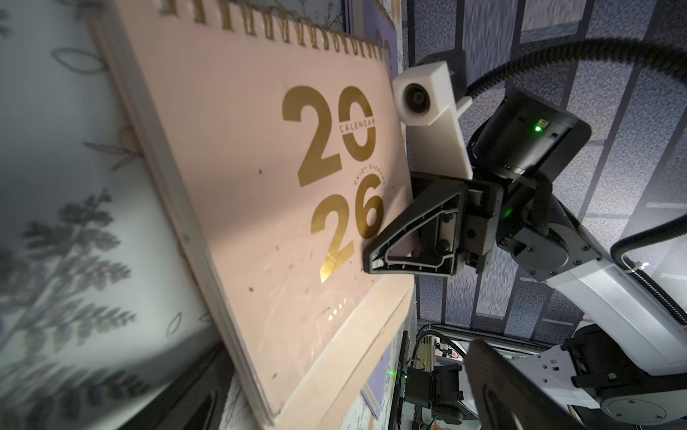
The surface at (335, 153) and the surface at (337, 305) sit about 2.9in from each other.
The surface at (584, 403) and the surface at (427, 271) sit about 13.0in from each other.
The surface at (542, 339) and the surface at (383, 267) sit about 36.7in from each other.
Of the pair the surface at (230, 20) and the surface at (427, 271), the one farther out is the surface at (427, 271).
